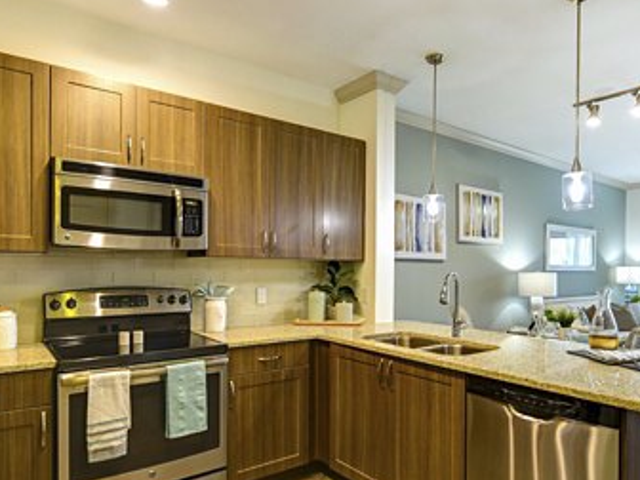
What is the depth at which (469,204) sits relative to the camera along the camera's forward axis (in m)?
4.87

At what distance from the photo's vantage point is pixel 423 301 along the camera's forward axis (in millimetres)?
4412

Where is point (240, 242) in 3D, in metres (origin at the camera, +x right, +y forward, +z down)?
(-0.47, 3.04, 0.03)

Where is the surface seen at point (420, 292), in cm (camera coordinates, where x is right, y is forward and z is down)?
(96, 438, 50)

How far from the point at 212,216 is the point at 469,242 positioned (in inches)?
115

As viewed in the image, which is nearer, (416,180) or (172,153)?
(172,153)

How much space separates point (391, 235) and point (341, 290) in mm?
571

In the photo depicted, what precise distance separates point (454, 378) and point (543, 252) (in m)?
4.36

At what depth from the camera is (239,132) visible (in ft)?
10.1

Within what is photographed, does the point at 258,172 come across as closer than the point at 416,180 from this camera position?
Yes

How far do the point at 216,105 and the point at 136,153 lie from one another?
0.57m

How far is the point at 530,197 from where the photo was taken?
5.63m

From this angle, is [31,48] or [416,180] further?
[416,180]

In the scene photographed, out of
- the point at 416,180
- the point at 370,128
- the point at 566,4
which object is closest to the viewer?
the point at 566,4

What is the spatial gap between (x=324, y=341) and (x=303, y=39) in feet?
6.17

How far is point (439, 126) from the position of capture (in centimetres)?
467

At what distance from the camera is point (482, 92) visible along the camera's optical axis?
3807 millimetres

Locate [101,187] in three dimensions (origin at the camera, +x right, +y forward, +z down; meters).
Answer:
(-1.08, 2.55, -0.25)

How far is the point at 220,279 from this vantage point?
3.28m

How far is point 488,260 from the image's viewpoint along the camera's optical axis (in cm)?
508

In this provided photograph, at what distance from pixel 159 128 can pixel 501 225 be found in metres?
3.80

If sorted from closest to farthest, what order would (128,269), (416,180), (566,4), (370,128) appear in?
1. (566,4)
2. (128,269)
3. (370,128)
4. (416,180)

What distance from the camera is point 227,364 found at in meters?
2.56
